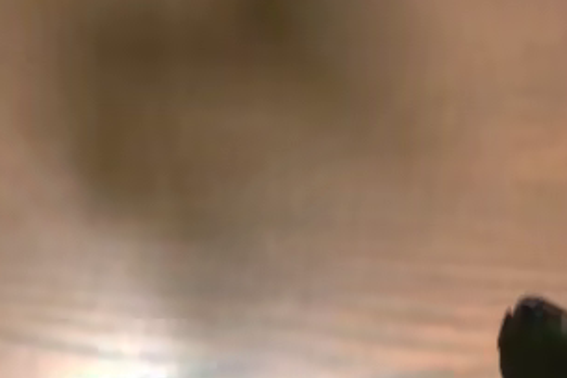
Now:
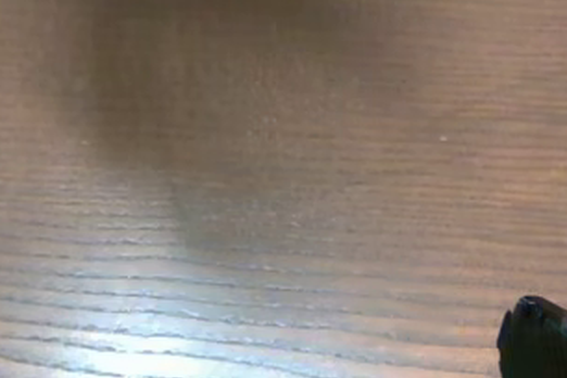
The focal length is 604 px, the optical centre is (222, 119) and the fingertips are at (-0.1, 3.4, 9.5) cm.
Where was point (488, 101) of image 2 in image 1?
[491, 77]
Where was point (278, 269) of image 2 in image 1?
[280, 249]
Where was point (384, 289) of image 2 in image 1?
[388, 269]
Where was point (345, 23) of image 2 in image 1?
[347, 0]
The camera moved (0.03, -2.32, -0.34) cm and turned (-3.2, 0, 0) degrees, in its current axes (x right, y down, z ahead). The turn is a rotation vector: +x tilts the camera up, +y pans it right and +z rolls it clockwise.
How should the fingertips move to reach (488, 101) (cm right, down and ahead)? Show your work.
Same point in image 1: (491, 77)
Lens distortion: small
Corrected for the turn = (491, 77) rotated by (3.2, 0, 0) degrees = (492, 43)
Shift in y = 43 - 101 = -58 px
Pixels from centre = 43 - 119 = -76 px
Depth = (focal length · move down - pixels from centre · move ahead) / shift = (604 · (-2.32) - (-76) · (-0.34)) / (-58) = (-1401.28 - 25.84) / (-58) = -1427.12 / (-58) = 24.6 cm
Right of the camera = (x - centre x) · depth / focal length = (488 - 222) · 24.6 / 604 = 10.8 cm
Down from the camera = (y - centre y) · depth / focal length = (101 - 119) · 24.6 / 604 = -0.7 cm
Offset = (right, down, depth) - fingertips = (10.8, -0.7, 24.6) - (-0.1, 3.4, 9.5) = (10.9, -4.1, 15.1) cm
Would closing now pinch that exact spot? no
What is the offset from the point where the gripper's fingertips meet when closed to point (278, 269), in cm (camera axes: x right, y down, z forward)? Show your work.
Same point in image 1: (280, 249)
Lens distortion: small
Corrected for the turn = (280, 249) rotated by (3.2, 0, 0) degrees = (279, 214)
Shift in y = 214 - 269 = -55 px
Pixels from centre = 214 - 119 = 95 px
Depth = (focal length · move down - pixels from centre · move ahead) / shift = (604 · (-2.32) - 95 · (-0.34)) / (-55) = (-1401.28 - (-32.3)) / (-55) = -1368.98 / (-55) = 24.9 cm
Right of the camera = (x - centre x) · depth / focal length = (278 - 222) · 24.9 / 604 = 2.3 cm
Down from the camera = (y - centre y) · depth / focal length = (269 - 119) · 24.9 / 604 = 6.2 cm
Offset = (right, down, depth) - fingertips = (2.3, 6.2, 24.9) - (-0.1, 3.4, 9.5) = (2.4, 2.8, 15.4) cm
Would closing now pinch that exact spot? no
